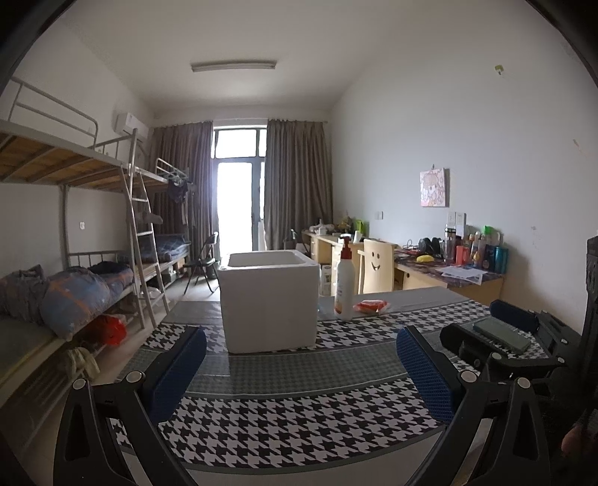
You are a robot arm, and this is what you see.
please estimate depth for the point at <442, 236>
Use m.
1.51 m
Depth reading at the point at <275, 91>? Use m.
3.03 m
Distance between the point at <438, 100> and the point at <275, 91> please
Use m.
2.79 m
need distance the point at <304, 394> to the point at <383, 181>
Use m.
2.44 m
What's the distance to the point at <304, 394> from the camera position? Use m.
0.29 m
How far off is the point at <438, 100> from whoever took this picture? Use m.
1.25 m
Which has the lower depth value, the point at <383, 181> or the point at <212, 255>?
the point at <383, 181>
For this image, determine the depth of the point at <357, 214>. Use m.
3.04 m
